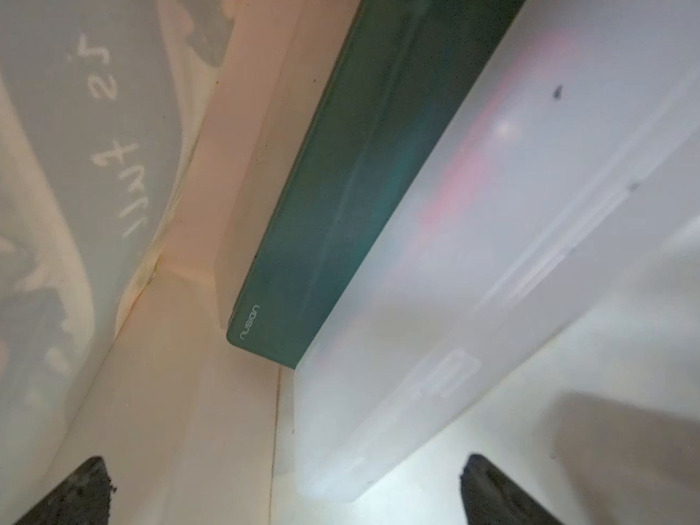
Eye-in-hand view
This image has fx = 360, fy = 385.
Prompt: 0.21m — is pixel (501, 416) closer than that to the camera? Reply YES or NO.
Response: YES

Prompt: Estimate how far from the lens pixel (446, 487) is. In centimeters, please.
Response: 15.7cm

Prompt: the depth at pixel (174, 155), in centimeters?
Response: 14.5cm

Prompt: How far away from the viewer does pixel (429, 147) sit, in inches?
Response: 6.2in

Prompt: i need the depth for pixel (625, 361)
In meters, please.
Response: 0.120m

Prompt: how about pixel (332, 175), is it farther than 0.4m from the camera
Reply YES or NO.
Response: NO

